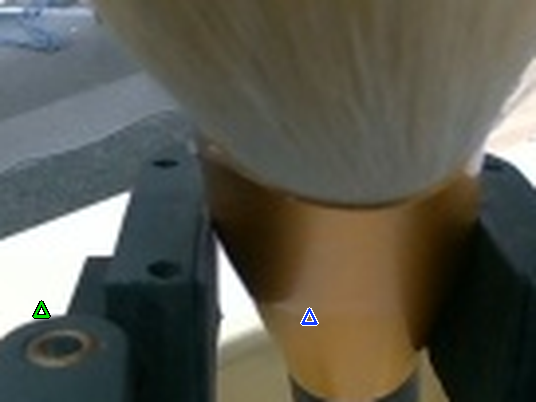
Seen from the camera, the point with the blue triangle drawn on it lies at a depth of 9 cm.
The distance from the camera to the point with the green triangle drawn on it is 36 cm.
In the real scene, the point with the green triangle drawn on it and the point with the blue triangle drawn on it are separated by 29 cm, point to point.
